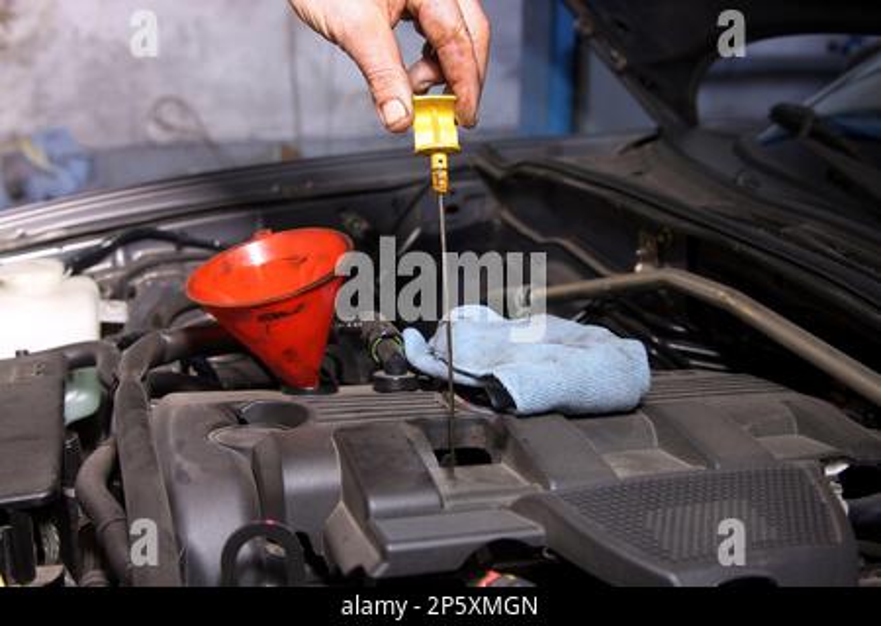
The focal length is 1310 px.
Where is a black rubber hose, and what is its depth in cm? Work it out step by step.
Pixel: (141, 439)
Edge pixels: (141, 585), (163, 331)
Size in pixels = √((163 − 141)² + (585 − 331)²) = 255 px
Physical size ≈ 16.6 cm
Depth = focal length × physical size / size in pixels = 1310 × 16.6 / 255 = 85.3 cm
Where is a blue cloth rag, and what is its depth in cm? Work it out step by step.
Pixel: (535, 362)
Edge pixels: (404, 341), (649, 380)
Size in pixels = √((649 − 404)² + (380 − 341)²) = 248 px
Physical size ≈ 16.7 cm
Depth = focal length × physical size / size in pixels = 1310 × 16.7 / 248 = 88.2 cm
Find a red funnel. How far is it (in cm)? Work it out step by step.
Pixel: (277, 298)
Edge pixels: (253, 239), (314, 386)
Size in pixels = √((314 − 253)² + (386 − 239)²) = 159 px
Physical size ≈ 11.9 cm
Depth = focal length × physical size / size in pixels = 1310 × 11.9 / 159 = 98.0 cm
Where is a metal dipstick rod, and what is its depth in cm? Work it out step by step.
Pixel: (437, 149)
Edge pixels: (433, 98), (453, 474)
Size in pixels = √((453 − 433)² + (474 − 98)²) = 377 px
Physical size ≈ 23.5 cm
Depth = focal length × physical size / size in pixels = 1310 × 23.5 / 377 = 81.7 cm
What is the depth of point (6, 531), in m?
0.805
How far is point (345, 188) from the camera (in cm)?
138.7
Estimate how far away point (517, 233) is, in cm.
141.4
